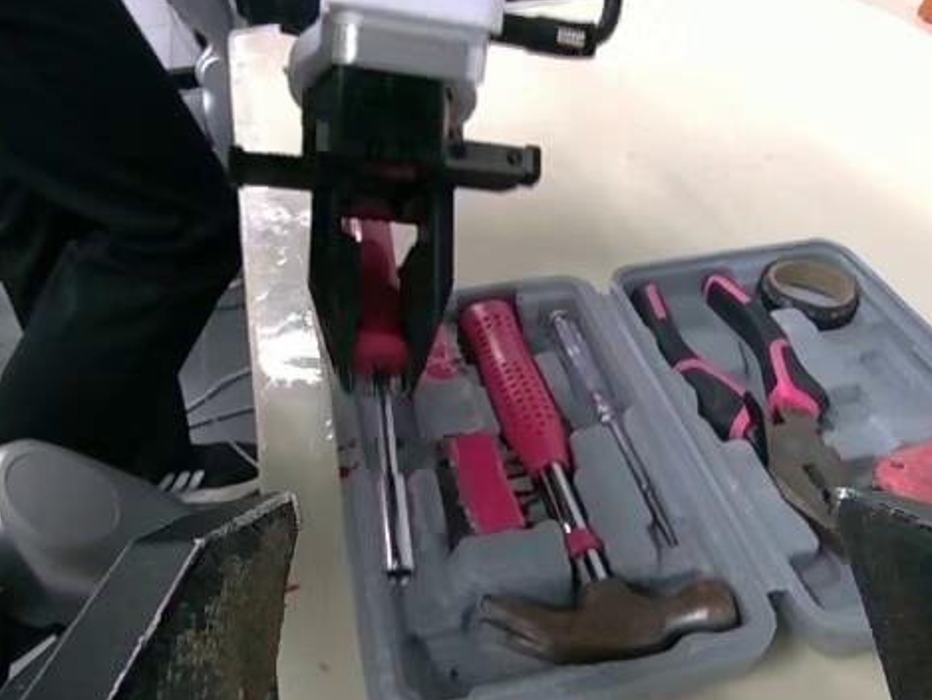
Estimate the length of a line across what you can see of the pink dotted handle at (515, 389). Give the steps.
Real size ≈ 2.0 cm
Edge pixels: (491, 399), (541, 379)
Size in pixels = sqrt((541 - 491)^2 + (399 - 379)^2) = 54 px
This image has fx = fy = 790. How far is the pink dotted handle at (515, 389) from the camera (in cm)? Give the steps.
Distance = focal length * real size / size in pixels = 790 * 2.0 / 54 = 29.3 cm
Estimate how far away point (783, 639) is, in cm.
23.9
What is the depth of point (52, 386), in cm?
81.3
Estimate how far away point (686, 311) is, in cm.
34.1
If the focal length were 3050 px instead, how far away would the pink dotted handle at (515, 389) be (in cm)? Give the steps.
Distance = focal length * real size / size in pixels = 3050 * 2.0 / 54 = 113.0 cm
